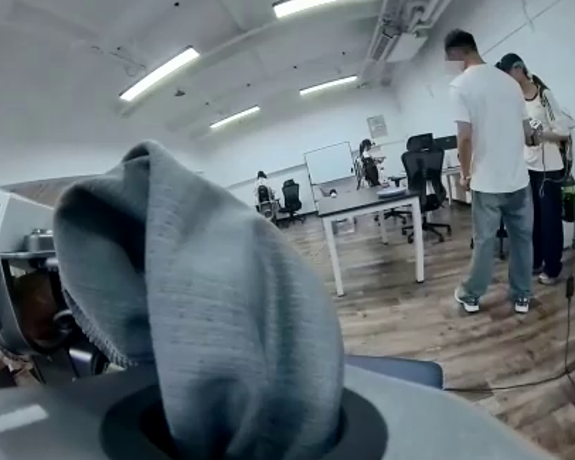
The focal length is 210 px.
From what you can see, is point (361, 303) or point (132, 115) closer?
point (361, 303)

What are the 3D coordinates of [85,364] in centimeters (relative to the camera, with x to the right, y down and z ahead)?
(-11.6, 7.9, 7.8)

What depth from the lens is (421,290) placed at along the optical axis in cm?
156.6

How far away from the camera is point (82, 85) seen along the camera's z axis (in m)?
1.95

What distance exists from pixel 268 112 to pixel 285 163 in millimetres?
1371

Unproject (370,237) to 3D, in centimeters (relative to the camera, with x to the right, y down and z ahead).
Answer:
(119.8, 9.3, 306.9)

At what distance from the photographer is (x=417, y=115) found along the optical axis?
4006 millimetres

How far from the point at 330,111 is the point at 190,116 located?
3.34 metres

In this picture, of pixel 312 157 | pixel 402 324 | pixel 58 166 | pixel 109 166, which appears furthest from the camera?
pixel 312 157

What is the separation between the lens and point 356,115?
4906 mm

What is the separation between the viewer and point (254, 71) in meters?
3.62

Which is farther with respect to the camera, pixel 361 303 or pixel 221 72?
pixel 221 72

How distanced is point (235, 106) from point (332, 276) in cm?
451.4

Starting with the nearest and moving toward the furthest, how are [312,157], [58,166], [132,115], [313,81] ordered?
[58,166] → [132,115] → [313,81] → [312,157]

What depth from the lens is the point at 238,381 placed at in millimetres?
60

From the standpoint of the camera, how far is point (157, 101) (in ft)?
10.78

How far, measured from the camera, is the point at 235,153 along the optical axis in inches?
212.24

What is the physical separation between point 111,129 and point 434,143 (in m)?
4.87

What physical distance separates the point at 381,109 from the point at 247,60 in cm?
336.0

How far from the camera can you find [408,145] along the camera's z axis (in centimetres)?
220.7

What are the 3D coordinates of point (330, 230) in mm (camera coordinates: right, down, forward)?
(337, -2, 1681)

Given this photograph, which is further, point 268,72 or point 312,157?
point 312,157

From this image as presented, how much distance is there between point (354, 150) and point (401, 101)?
1.63 metres
